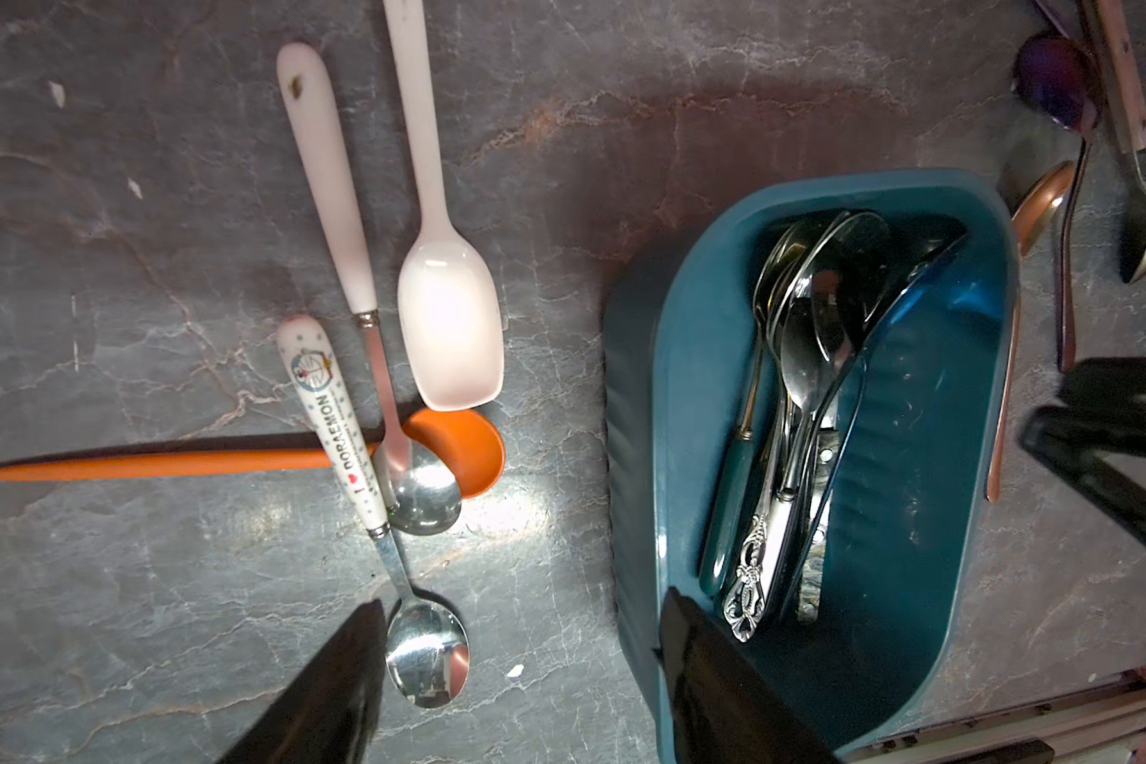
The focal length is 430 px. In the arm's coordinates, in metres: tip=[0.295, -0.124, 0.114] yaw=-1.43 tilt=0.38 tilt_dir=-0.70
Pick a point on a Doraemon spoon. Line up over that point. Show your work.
Doraemon spoon: pixel (341, 420)
Spot straight below the gripper: (465, 460)
Error right in the picture ≈ -0.044 m
Error up in the picture ≈ 0.022 m
Picture right, in the arm's axes = (cos(yaw), sin(yaw)) = (cos(-1.43), sin(-1.43)) = (0.140, -0.990)
Picture up, in the arm's axes = (-sin(yaw), cos(yaw)) = (0.990, 0.140)
Move = error right · picture right + error up · picture up = -0.044 · (0.140, -0.990) + 0.022 · (0.990, 0.140) = (0.016, 0.047) m
New position = tip + move = (0.295, -0.124) + (0.016, 0.047) = (0.311, -0.077) m
Length of the move = √(0.016² + 0.047²) = 0.050 m
Already lined up (within 0.02 m)? 0.050 ≥ 0.02, so no
